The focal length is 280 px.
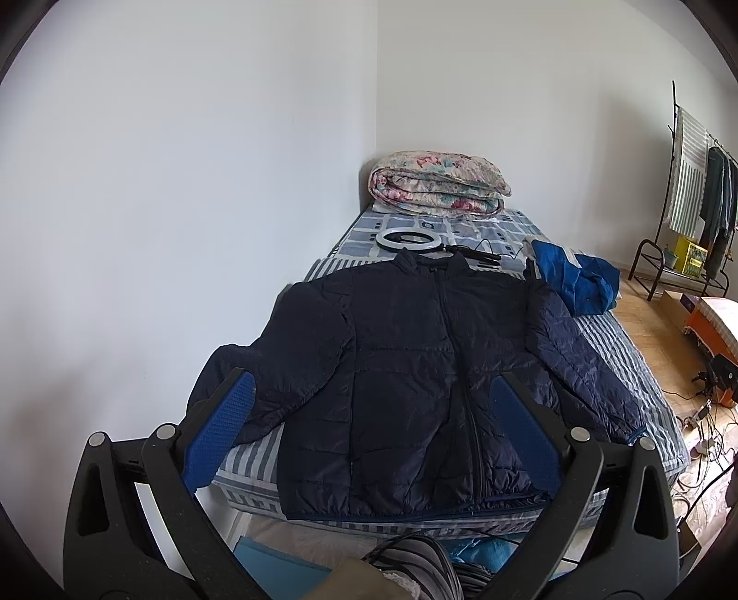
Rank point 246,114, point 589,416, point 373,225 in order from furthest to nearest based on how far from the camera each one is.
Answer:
point 373,225 → point 246,114 → point 589,416

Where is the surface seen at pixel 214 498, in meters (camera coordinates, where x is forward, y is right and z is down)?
(0.378, -0.294, 0.394)

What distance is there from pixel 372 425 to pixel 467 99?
200.3 cm

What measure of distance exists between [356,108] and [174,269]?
1218 mm

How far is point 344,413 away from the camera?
1.420 ft

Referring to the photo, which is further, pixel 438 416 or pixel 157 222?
pixel 438 416

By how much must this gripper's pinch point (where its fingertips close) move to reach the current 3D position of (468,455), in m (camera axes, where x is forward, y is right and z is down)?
(0.206, 0.142, 0.194)

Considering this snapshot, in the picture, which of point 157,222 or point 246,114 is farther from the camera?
point 246,114

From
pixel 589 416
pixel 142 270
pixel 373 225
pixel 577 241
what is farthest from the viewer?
pixel 577 241

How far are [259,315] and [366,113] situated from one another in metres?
1.352

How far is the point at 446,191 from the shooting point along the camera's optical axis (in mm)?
1359

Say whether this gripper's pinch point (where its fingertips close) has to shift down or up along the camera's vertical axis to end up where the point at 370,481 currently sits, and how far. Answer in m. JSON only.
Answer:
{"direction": "down", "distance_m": 0.221}

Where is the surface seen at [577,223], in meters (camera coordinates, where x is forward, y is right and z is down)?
(1.712, 1.626, -0.540)

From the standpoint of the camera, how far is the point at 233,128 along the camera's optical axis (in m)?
0.402

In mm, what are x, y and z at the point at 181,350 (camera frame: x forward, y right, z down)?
(355, -281, 85)

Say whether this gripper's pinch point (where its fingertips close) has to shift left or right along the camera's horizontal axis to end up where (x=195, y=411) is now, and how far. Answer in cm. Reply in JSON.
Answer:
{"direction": "left", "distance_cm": 6.0}

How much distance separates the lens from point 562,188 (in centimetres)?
163.3

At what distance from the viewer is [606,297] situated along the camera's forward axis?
0.588 m

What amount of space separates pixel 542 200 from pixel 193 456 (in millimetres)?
2250

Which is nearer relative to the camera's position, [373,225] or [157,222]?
[157,222]

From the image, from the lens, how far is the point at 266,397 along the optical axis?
1.389ft

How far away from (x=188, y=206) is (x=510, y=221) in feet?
5.114

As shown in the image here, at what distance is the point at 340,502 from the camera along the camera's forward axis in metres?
0.298

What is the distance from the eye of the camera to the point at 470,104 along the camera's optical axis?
1.531 metres

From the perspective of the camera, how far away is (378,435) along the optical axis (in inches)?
15.30

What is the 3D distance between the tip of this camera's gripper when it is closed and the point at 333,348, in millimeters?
437

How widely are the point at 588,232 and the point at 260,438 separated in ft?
8.026
